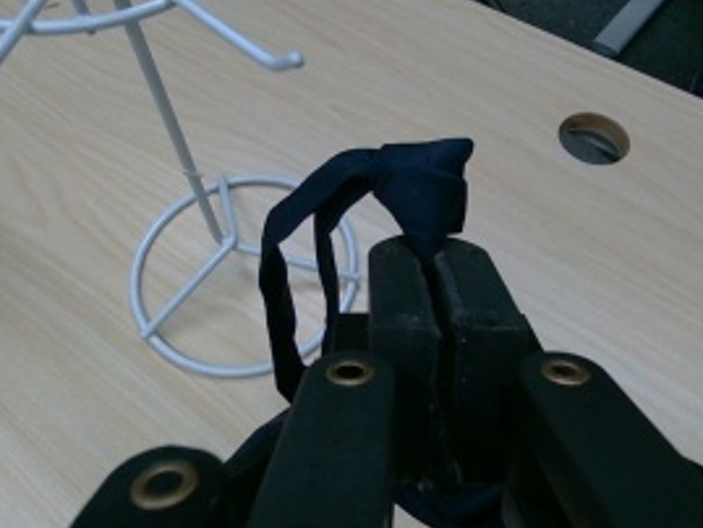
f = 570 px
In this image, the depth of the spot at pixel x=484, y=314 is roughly 8.0 centimetres.
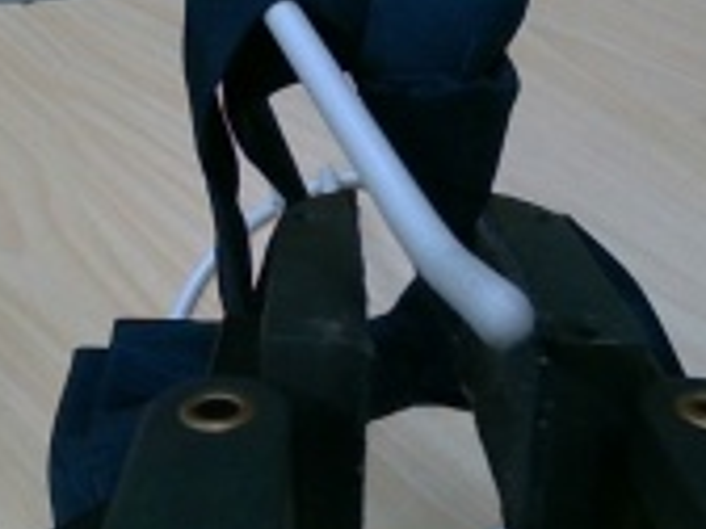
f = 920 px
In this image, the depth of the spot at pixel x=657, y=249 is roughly 29.0 centimetres.
